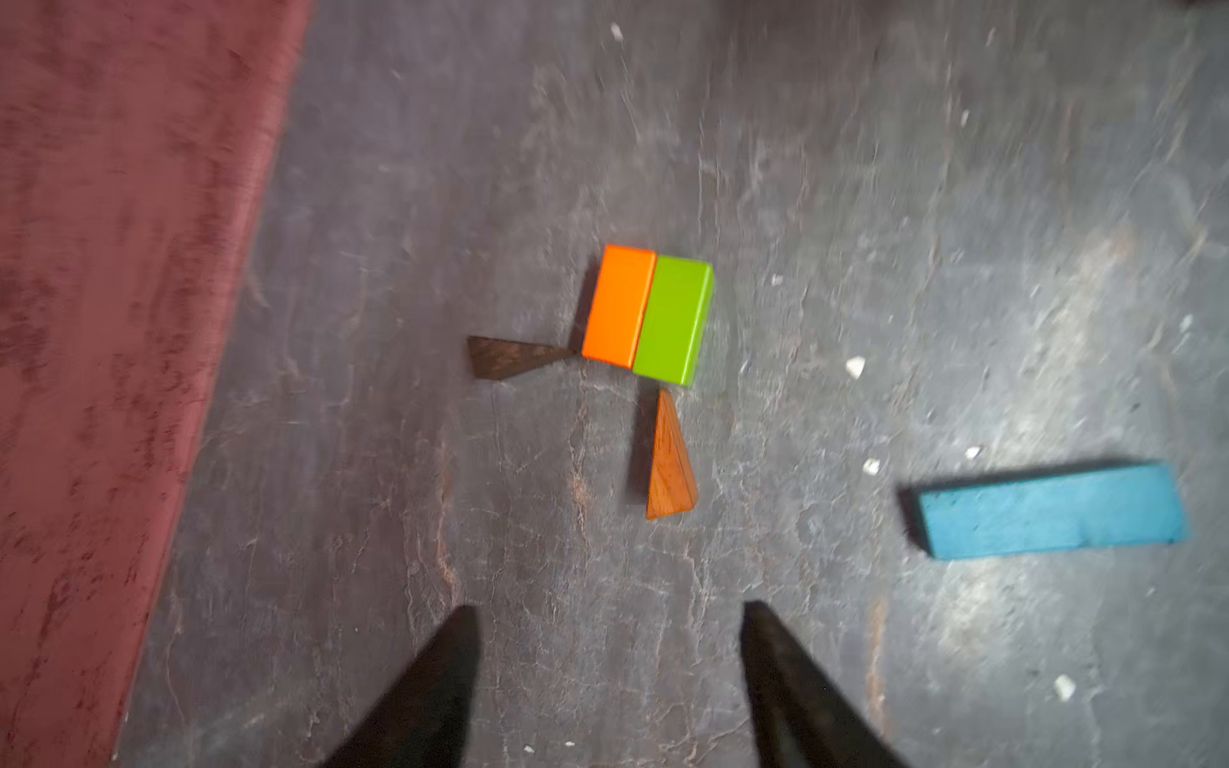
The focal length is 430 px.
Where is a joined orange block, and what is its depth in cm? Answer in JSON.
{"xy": [618, 305], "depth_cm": 23.5}
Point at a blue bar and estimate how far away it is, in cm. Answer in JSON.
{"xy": [1050, 511], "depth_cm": 18.6}
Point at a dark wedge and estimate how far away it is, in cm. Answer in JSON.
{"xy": [509, 358], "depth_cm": 25.5}
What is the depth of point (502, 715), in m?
0.28
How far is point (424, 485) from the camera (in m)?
0.30
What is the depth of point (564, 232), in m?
0.28
